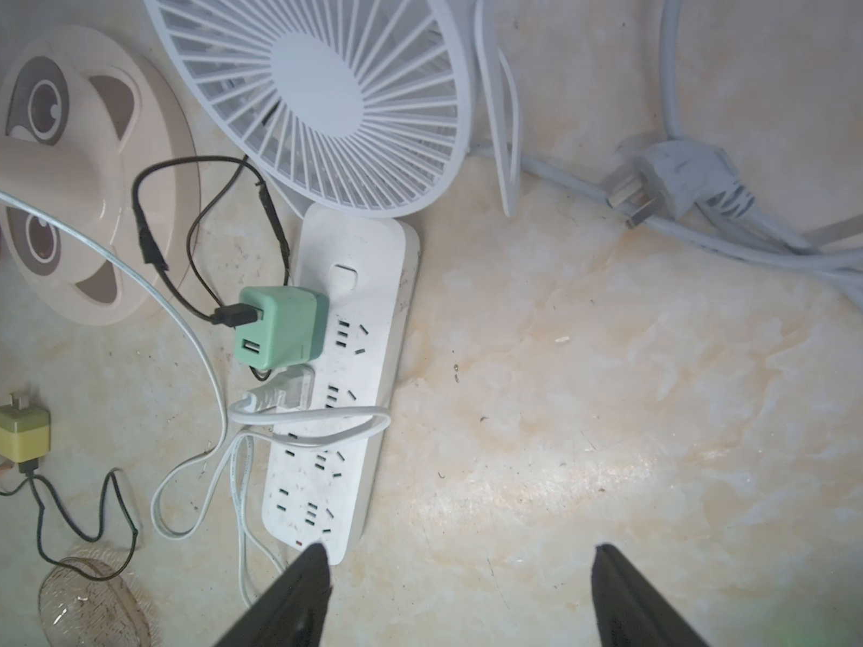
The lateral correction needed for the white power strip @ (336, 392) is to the left.
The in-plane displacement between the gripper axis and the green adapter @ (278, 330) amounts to 10 centimeters left and 0 centimeters up.
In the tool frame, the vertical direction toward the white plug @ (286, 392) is down.
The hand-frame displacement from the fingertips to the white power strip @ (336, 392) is 8 centimeters left, 5 centimeters down and 13 centimeters forward.
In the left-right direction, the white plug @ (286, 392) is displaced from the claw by 11 centimeters left.
